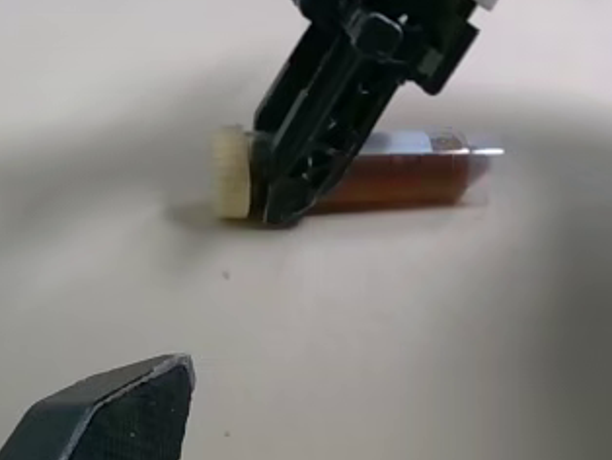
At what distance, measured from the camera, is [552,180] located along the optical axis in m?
0.31

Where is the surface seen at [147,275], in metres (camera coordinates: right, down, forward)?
(-0.052, 0.016, 0.261)

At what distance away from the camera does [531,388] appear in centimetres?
21.4

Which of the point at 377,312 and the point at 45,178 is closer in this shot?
the point at 377,312

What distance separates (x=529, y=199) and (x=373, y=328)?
101 millimetres

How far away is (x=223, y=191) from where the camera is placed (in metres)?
0.28

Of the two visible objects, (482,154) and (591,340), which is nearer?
(591,340)

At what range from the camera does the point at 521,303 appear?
0.25 m

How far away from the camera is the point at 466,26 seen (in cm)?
25.4

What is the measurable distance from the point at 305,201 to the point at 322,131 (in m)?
0.03

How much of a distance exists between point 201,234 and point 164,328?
0.05 meters

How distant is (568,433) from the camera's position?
0.656ft

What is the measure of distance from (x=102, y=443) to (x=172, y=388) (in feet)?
0.06

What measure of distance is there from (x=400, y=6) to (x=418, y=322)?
99mm

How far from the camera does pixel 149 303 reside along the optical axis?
250mm

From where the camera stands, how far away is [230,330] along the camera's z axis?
0.24 m

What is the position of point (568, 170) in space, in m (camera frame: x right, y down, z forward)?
(0.111, -0.025, 0.320)

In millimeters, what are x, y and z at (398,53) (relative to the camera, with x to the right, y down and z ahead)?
(30, -55, 248)

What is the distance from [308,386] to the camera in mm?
218
